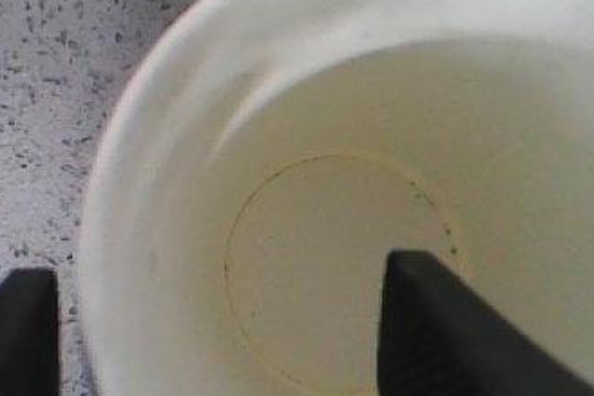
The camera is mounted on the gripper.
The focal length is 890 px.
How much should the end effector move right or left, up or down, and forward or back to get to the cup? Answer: right 49 mm, then up 16 mm, then forward 41 mm
